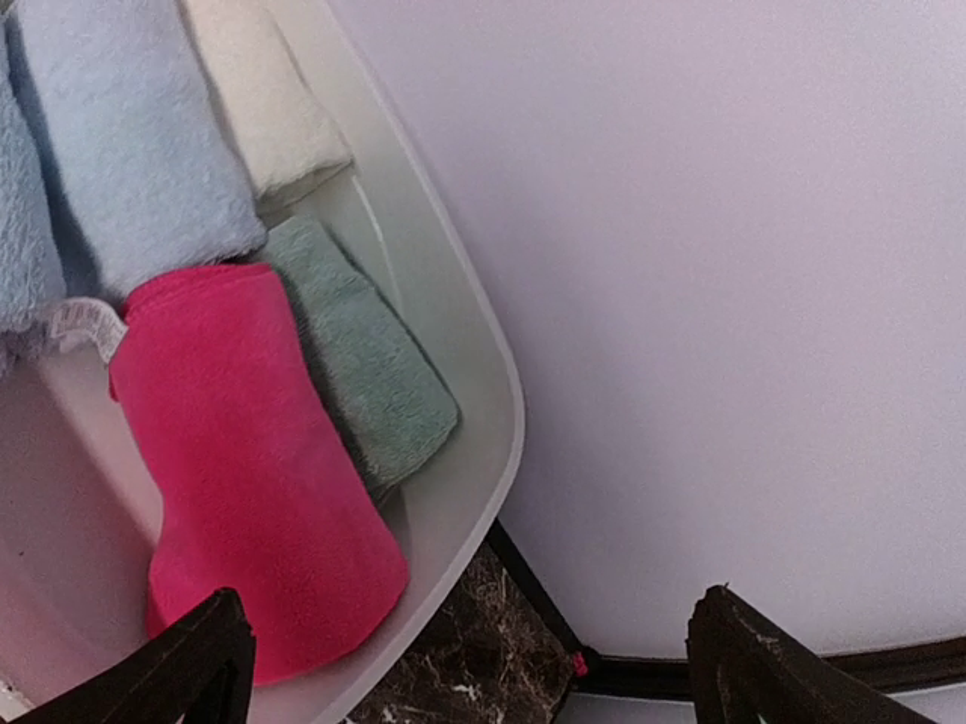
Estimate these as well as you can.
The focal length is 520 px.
what sideways move puts the gripper in line with the hot pink towel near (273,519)? Give it in inches. Answer in a sentence.
=> The side offset from the fingertips to the hot pink towel works out to 2.7 inches to the left.
Determine the axial distance between the fingertips and the white label near (82,320). Give it in inches. Answer in a sentence.
=> The approach-axis offset between the TCP and the white label near (82,320) is 3.2 inches.
What's the forward offset of the hot pink towel from the fingertips along the tool axis? Give it in inches. Answer in a sentence.
=> The hot pink towel lies ahead of the gripper tips, along the gripper axis, by 2.5 inches.
what in-plane offset gets the end effector aligned with the white label near (82,320) in the wrist cam view
Give it in inches. Answer in a sentence.
=> The end effector points straight at the white label near (82,320) after shifting 5.6 inches to the left and 1.4 inches up.
